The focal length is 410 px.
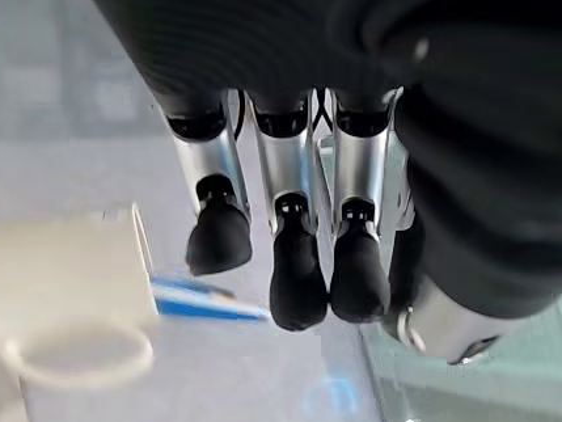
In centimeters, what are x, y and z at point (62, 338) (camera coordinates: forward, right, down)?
(26.5, -13.5, 8.1)

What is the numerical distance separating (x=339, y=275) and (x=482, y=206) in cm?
6.3

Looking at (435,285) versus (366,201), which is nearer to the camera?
(435,285)

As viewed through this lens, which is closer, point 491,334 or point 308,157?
point 491,334

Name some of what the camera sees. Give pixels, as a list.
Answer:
- cup (45, 291)

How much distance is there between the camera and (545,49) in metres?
0.05

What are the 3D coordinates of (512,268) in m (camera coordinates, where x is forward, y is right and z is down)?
(0.069, 0.042, 0.010)

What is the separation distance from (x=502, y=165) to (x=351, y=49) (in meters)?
0.03

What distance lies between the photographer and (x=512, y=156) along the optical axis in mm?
58

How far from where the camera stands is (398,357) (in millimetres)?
436

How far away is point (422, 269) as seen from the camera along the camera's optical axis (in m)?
0.09

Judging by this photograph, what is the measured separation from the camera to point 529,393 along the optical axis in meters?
0.41

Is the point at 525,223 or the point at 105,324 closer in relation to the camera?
the point at 525,223

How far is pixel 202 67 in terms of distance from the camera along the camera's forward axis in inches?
3.33

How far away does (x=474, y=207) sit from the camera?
6.8 cm

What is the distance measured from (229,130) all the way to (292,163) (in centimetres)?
2.2

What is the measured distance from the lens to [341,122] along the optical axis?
0.12m

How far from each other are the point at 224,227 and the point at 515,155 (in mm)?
91
